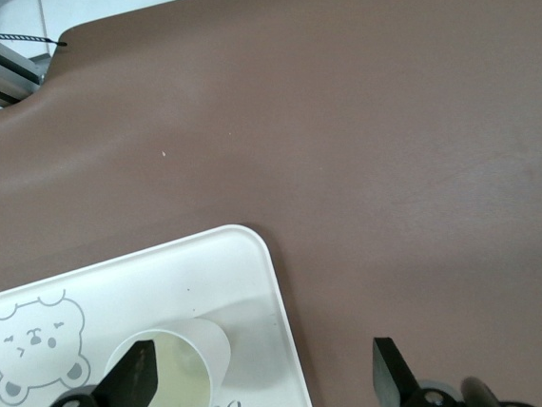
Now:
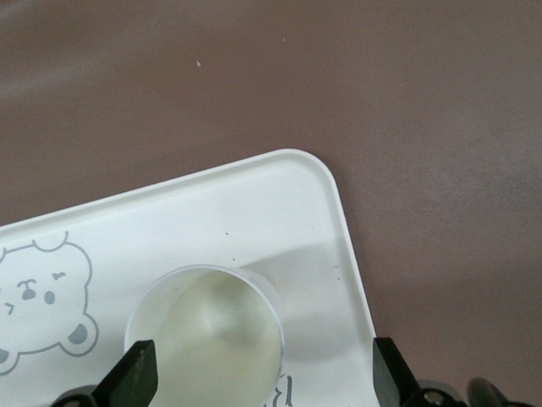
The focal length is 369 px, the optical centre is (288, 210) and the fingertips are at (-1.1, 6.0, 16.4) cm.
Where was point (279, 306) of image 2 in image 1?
[227, 348]
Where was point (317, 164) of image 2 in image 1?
[254, 236]
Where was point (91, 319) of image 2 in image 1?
[85, 359]
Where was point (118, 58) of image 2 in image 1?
[101, 151]
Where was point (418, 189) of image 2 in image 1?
[336, 252]
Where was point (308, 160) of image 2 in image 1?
[248, 233]
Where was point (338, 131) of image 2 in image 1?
[273, 207]
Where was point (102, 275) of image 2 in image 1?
[92, 324]
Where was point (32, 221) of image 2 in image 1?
[37, 282]
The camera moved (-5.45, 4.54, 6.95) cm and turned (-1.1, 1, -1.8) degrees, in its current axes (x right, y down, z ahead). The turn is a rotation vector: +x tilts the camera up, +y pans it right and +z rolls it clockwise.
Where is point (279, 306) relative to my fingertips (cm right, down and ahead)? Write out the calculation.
In image 1: (227, 348)
Lens distortion: small
With the camera's turn undone = (227, 348) rotated by (1.1, -1, 1.8) degrees = (217, 338)
Disparity in x = 217 − 279 = -62 px
Pixels from centre = 217 − 288 = -71 px
Depth = (focal length × move right − pixels from centre × move ahead) / disparity = (369 × (-5.45) − (-71) × 6.95) / (-62) = (-2011.05 − (-493.45)) / (-62) = -1517.6 / (-62) = 24.5 cm
Right of the camera = (x − centre x) × depth / focal length = (279 − 288) × 24.5 / 369 = -0.6 cm
Down from the camera = (y − centre y) × depth / focal length = (306 − 210) × 24.5 / 369 = 6.4 cm
Offset = (right, down, depth) − fingertips = (-0.6, 6.4, 24.5) − (-1.1, 6.0, 16.4) = (0.5, 0.4, 8.1) cm
Is that point where the fingertips would close? no
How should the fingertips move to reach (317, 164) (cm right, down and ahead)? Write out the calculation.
In image 1: (254, 236)
Lens distortion: small
With the camera's turn undone = (254, 236) rotated by (1.1, -1, 1.8) degrees = (247, 228)
Disparity in x = 247 − 317 = -70 px
Pixels from centre = 247 − 288 = -41 px
Depth = (focal length × move right − pixels from centre × move ahead) / disparity = (369 × (-5.45) − (-41) × 6.95) / (-70) = (-2011.05 − (-284.95)) / (-70) = -1726.1 / (-70) = 24.7 cm
Right of the camera = (x − centre x) × depth / focal length = (317 − 288) × 24.7 / 369 = 1.9 cm
Down from the camera = (y − centre y) × depth / focal length = (164 − 210) × 24.7 / 369 = -3.1 cm
Offset = (right, down, depth) − fingertips = (1.9, -3.1, 24.7) − (-1.1, 6.0, 16.4) = (3.0, -9.1, 8.3) cm
Is that point where the fingertips would close? no
